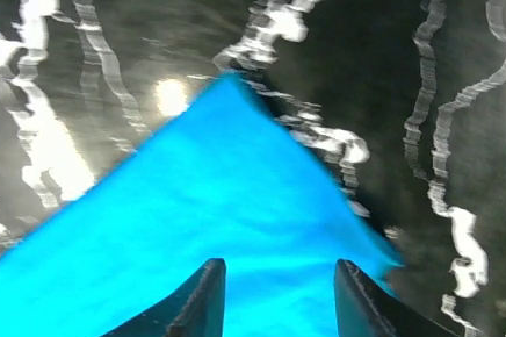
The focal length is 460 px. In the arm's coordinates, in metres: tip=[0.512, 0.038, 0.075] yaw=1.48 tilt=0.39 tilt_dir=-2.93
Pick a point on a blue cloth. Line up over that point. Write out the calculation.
Blue cloth: at (222, 184)
Where the gripper would land: (297, 184)
Gap right in the image ≈ -0.035 m
Gap up in the image ≈ -0.001 m
Image right, in the arm's axes = (cos(yaw), sin(yaw)) = (cos(1.48), sin(1.48)) = (0.091, 0.996)
Image up, in the arm's axes = (-sin(yaw), cos(yaw)) = (-0.996, 0.091)
Move = gap right × image right + gap up × image up = -0.035 × (0.091, 0.996) + (-0.001) × (-0.996, 0.091) = (-0.002, -0.035) m
New position = tip + move = (0.512, 0.038) + (-0.002, -0.035) = (0.510, 0.003) m
Distance to move = √((-0.002)² + (-0.035)²) = 0.035 m
Lined up already (within 0.02 m)? 0.035 ≥ 0.02, so no
